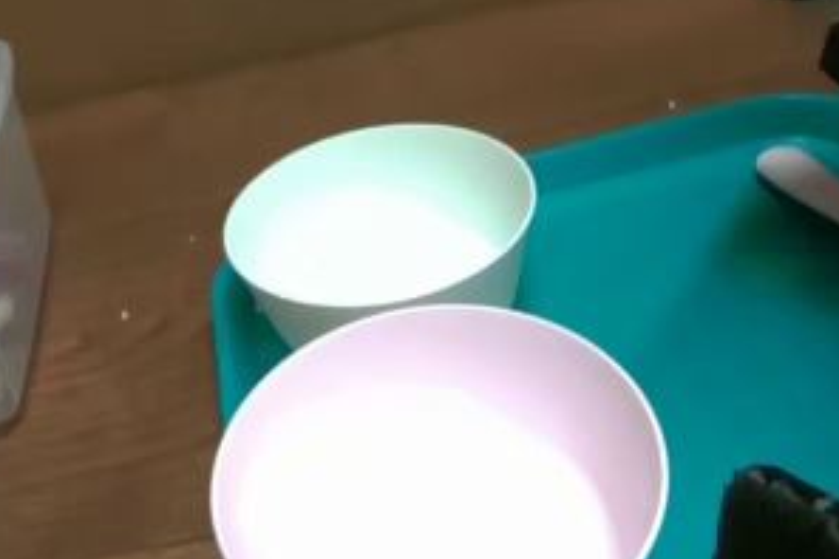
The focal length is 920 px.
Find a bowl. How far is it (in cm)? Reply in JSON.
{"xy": [440, 475], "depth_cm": 28.0}
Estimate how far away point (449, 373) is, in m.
0.290
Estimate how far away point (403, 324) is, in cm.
29.0
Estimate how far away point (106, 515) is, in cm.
31.5
